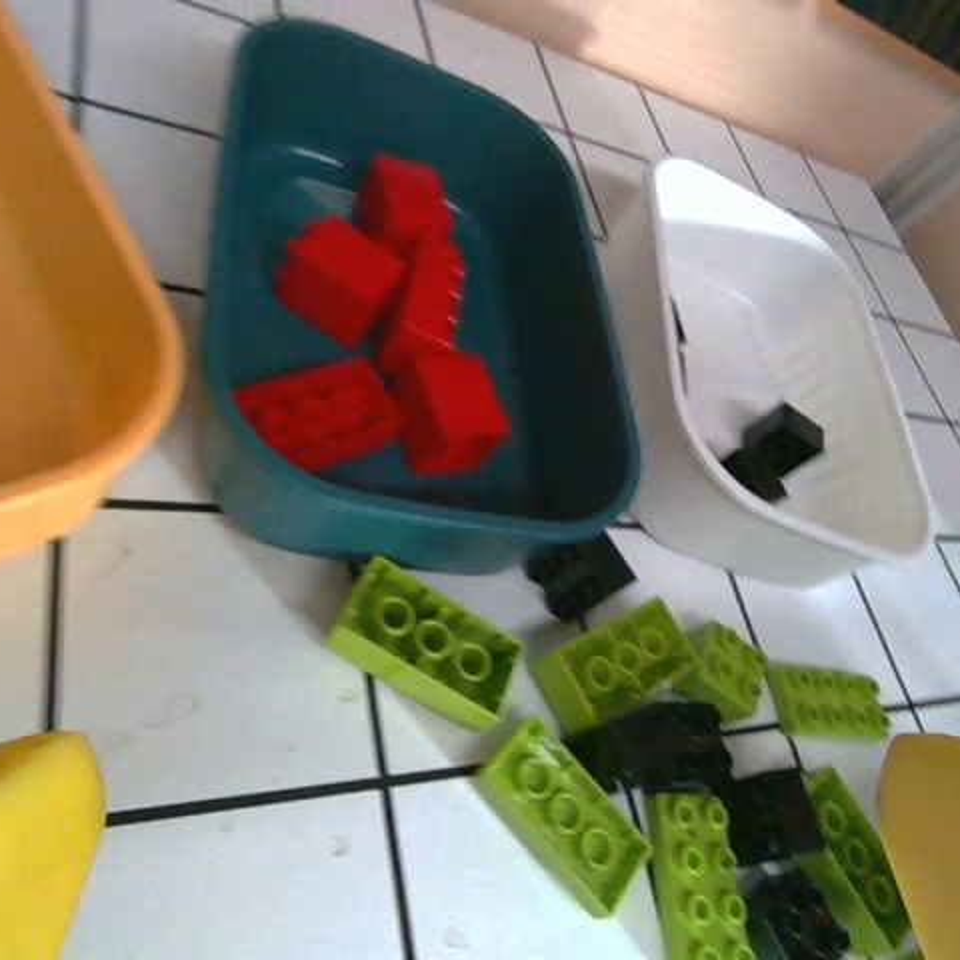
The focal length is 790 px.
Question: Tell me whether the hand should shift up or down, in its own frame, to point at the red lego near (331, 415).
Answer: Down.

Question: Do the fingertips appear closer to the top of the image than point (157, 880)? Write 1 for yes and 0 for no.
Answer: 1.

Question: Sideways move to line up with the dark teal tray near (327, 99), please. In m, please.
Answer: 0.073 m left.

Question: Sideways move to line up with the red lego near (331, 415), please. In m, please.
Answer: 0.057 m left.

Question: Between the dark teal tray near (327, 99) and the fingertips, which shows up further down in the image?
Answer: The fingertips.

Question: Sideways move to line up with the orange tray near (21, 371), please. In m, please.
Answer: 0.158 m left.

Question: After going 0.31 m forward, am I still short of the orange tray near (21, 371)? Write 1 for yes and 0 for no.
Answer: 0

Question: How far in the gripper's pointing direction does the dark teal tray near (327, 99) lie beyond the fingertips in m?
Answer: 0.340 m.

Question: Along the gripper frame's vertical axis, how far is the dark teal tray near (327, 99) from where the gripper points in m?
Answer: 0.070 m up.

